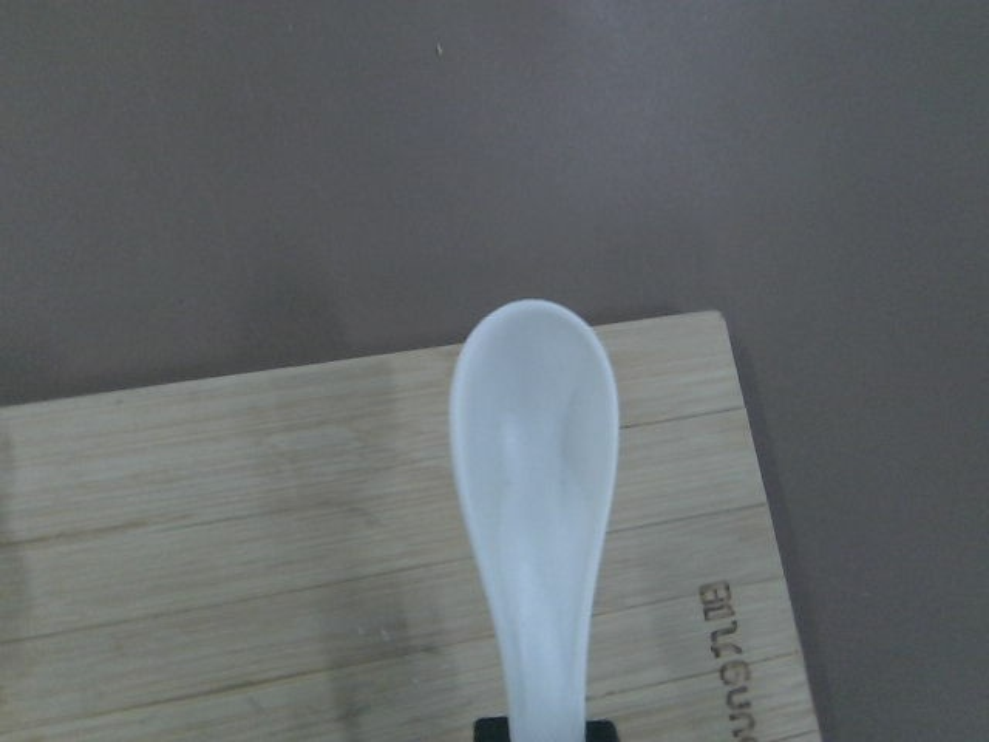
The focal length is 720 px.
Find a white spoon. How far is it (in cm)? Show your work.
Position in the image: (533, 398)
Edges: (465, 520), (606, 520)
Apparent span = 606 - 465 = 141 px
Physical span ~ 3.3 cm
Depth = focal length * physical span / apparent span = 720 * 3.3 / 141 = 16.9 cm
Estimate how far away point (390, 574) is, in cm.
20.9
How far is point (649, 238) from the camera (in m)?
0.273
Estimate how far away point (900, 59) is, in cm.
30.9
